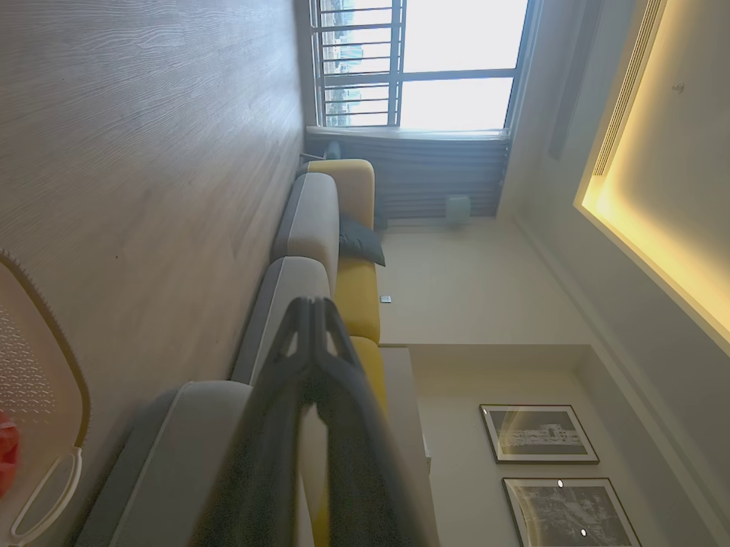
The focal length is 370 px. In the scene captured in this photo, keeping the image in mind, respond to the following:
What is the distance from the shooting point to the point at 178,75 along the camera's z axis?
99.8cm

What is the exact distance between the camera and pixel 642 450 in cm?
252.9

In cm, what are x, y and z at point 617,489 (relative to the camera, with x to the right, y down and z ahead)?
(156.1, 134.2, 245.3)

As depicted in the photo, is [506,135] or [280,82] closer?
[280,82]

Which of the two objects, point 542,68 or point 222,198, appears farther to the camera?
point 542,68

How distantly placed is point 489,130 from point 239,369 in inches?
143.20

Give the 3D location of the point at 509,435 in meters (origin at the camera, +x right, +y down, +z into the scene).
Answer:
(0.962, 1.091, 2.630)

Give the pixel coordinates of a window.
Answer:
(447,61)

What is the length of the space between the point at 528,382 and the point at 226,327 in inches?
97.83

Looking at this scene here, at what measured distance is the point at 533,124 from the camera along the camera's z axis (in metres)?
3.806

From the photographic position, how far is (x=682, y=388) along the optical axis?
8.545 ft

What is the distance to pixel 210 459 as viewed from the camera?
0.651 m

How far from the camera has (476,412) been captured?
275.3 centimetres

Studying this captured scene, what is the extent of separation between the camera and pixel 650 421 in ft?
8.183

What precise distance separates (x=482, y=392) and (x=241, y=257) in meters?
2.142

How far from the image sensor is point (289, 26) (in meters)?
2.832

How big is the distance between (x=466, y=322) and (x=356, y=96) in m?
2.481

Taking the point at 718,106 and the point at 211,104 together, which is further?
the point at 718,106
